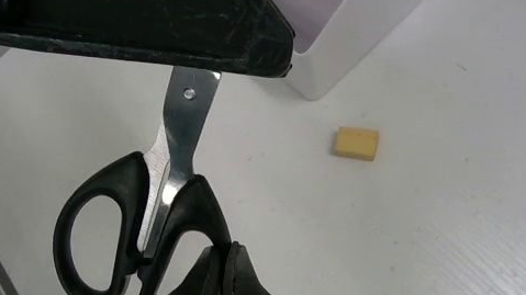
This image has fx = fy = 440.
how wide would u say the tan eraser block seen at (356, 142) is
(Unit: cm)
~3.4cm
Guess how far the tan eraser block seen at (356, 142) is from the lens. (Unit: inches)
~13.8in
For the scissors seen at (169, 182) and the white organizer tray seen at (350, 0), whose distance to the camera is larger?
the white organizer tray
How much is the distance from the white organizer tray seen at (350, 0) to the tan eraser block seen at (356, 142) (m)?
~0.106m
